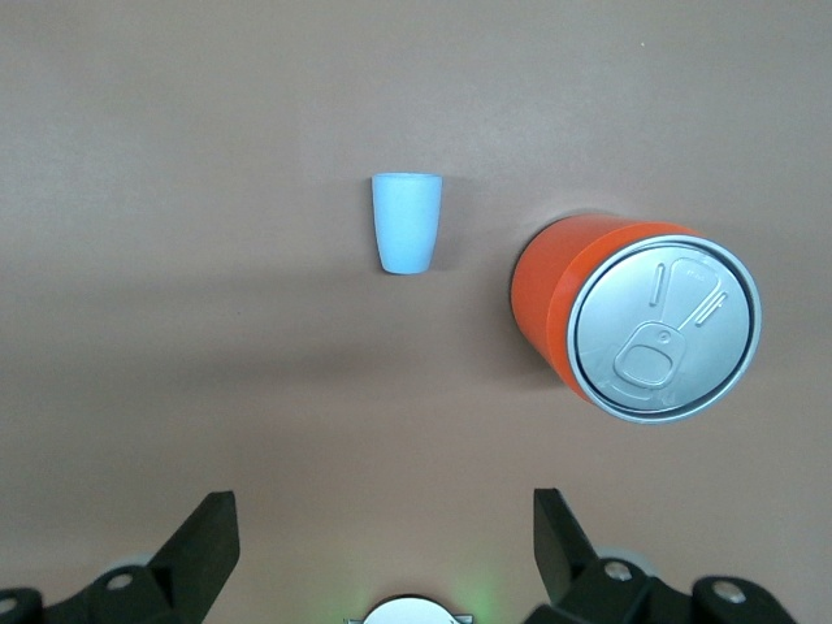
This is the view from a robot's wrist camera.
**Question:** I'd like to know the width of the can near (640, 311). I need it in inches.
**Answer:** The true width of the can near (640, 311) is 6.5 in.

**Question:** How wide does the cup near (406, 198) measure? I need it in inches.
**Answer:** The true width of the cup near (406, 198) is 2.8 in.

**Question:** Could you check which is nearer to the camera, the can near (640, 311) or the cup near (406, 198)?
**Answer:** Comparing the can near (640, 311) with the cup near (406, 198), the nearer to the camera is the can.

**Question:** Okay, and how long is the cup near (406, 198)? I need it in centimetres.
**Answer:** Judging from the image, the cup near (406, 198) is about 11.0 cm long.

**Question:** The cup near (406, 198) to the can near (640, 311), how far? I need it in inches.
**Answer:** Between the cup near (406, 198) and the can near (640, 311), the distance is 10.0 in.

